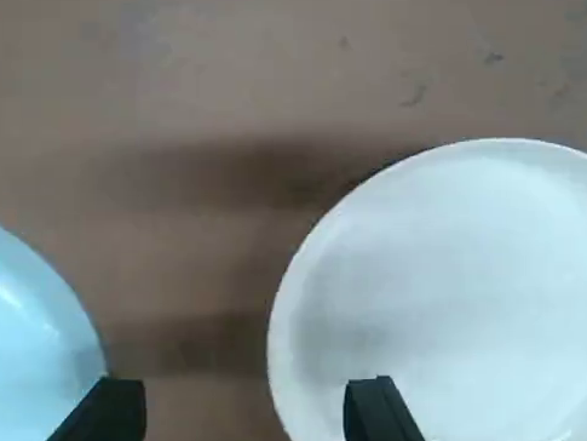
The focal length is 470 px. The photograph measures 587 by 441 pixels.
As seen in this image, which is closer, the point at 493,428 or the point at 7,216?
the point at 7,216

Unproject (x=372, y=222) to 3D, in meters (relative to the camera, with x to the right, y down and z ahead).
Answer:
(0.034, 0.001, 0.206)

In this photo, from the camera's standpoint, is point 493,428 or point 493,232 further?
point 493,428

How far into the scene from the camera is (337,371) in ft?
0.72

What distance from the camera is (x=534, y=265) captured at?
8.45 inches

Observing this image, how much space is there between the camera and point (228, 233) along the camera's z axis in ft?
0.69

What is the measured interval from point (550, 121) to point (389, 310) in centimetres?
10.7

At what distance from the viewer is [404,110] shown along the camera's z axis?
201 mm

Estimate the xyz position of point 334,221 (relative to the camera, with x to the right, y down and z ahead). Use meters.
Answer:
(0.017, 0.000, 0.201)

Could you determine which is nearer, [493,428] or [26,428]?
[26,428]

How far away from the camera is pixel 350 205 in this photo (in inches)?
7.84

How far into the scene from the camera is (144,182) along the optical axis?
202mm

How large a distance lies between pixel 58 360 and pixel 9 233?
0.06m

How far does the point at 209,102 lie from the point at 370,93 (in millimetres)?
67

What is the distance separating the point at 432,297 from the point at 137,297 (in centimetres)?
13.7

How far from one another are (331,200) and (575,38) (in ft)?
0.39

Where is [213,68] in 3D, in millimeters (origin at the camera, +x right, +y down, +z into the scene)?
(-33, -62, 194)

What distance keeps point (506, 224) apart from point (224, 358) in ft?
0.47

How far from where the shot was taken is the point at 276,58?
0.19 meters

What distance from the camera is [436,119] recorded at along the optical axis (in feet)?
0.66

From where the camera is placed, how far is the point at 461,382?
226 mm
